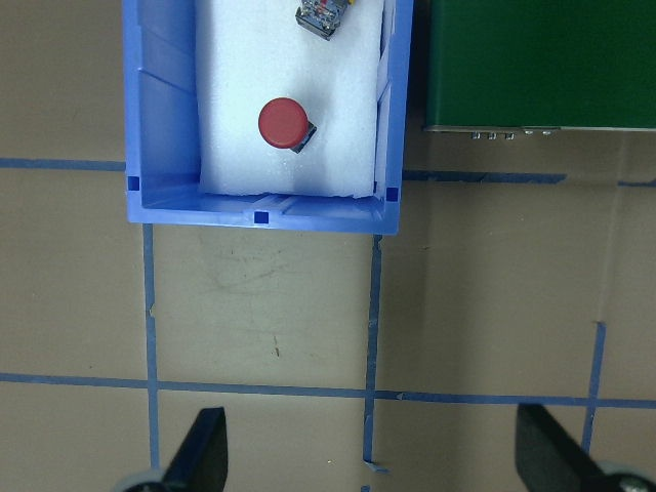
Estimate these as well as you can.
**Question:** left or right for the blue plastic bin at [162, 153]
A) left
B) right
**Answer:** A)

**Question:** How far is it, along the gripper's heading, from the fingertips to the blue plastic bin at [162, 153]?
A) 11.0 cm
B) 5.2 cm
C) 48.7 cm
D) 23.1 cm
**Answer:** D)

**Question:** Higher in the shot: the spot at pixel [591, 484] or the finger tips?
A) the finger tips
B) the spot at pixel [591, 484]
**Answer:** A)

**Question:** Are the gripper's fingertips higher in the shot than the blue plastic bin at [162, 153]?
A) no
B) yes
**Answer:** A)

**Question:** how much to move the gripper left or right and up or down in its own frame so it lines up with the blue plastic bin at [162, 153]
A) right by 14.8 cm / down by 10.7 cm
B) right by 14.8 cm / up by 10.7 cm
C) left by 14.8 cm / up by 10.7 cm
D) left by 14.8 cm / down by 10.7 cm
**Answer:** C)

